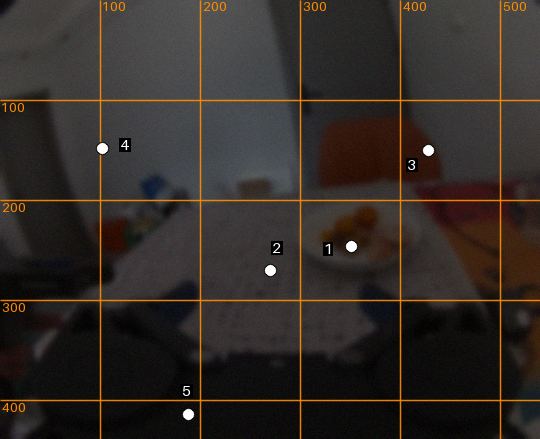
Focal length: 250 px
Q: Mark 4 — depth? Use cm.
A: 201.5 centimeters
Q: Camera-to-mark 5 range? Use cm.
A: 3.7 centimeters
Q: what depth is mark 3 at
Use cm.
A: 78.3 centimeters
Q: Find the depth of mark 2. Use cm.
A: 39.5 centimeters
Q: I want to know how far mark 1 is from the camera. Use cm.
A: 37.4 centimeters
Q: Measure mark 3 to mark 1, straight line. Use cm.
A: 67.2 centimeters
